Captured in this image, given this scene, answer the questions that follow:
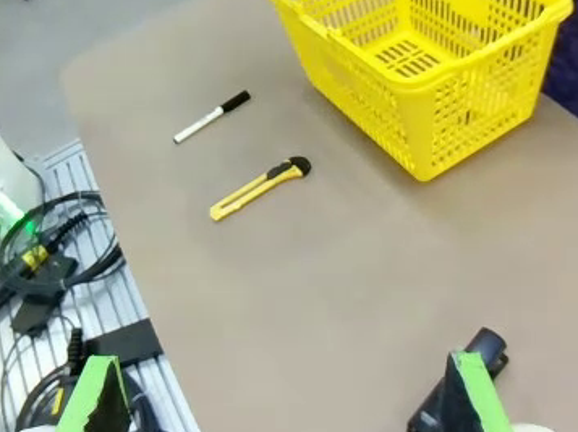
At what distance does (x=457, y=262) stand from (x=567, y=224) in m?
0.129

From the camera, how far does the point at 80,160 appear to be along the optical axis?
101.4 cm

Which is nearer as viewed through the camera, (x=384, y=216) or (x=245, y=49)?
(x=384, y=216)

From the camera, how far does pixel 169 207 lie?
32.71 inches

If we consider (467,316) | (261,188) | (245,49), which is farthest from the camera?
(245,49)

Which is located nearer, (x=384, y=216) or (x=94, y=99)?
(x=384, y=216)

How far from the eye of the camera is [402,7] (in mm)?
837

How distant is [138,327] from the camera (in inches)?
29.25

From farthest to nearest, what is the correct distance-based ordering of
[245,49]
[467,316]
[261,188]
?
[245,49] > [261,188] > [467,316]

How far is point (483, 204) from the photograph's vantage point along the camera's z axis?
64.9 cm

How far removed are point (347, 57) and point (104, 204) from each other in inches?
18.00

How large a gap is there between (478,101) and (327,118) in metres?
0.264

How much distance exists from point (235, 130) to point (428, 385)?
0.503 m

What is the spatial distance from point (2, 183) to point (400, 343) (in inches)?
26.95

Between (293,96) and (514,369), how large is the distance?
0.531 metres

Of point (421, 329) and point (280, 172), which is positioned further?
point (280, 172)

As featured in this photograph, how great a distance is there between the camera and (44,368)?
73.4cm

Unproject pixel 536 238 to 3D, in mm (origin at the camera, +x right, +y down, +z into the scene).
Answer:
(265, 26, 597)

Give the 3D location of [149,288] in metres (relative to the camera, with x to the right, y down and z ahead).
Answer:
(-0.180, 0.095, 0.748)

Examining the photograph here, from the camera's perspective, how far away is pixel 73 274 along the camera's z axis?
2.746 feet

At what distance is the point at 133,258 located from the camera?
78.9cm

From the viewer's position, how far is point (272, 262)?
2.321 feet

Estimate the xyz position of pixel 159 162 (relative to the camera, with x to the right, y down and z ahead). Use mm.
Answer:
(-202, -83, 903)
